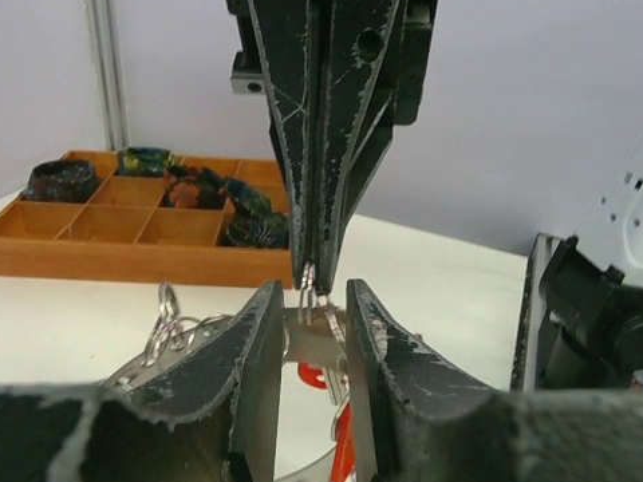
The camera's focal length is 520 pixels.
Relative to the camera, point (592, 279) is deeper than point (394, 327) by 283 millimeters.
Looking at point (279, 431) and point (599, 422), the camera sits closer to point (599, 422).
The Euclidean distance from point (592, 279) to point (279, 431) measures 271 millimeters.
